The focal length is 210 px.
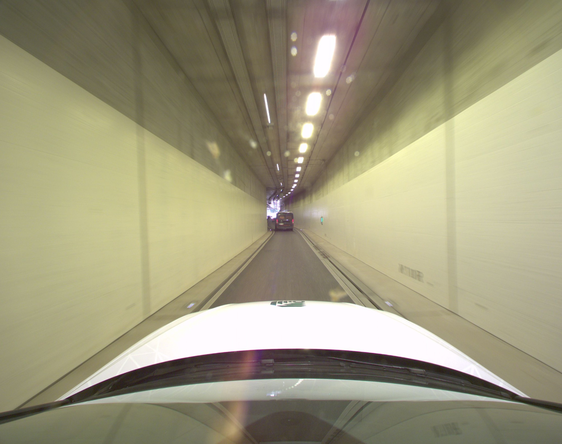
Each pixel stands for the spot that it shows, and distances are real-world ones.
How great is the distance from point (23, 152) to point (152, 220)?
71.2 inches

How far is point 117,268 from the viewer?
110 inches

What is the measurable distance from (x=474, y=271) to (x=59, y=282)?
16.2 ft

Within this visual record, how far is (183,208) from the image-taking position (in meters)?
4.63

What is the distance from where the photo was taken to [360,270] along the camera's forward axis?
6.24m

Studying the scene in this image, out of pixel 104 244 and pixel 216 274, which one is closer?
pixel 104 244

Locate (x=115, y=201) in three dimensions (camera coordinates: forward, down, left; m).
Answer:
(2.80, -0.25, 2.26)

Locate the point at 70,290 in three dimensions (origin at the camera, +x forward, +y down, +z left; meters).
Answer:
(2.20, 0.72, 2.24)

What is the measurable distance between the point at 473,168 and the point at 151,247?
4.99 metres

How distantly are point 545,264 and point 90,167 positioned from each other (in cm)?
501

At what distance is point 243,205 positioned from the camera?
10996mm

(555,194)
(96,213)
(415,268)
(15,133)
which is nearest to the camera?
(15,133)

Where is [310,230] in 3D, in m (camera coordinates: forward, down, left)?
(23.27, 1.12, -2.81)

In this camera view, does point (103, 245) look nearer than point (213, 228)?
Yes

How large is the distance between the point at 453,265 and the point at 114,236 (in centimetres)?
493

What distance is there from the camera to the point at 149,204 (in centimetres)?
351

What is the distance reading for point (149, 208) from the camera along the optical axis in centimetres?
348

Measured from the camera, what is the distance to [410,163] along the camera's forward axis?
14.2 ft

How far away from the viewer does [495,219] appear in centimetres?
259

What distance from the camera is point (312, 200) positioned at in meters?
21.2

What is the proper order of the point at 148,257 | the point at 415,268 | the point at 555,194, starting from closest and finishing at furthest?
the point at 555,194
the point at 148,257
the point at 415,268

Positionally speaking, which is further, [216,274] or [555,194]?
[216,274]

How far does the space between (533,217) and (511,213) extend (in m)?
0.21
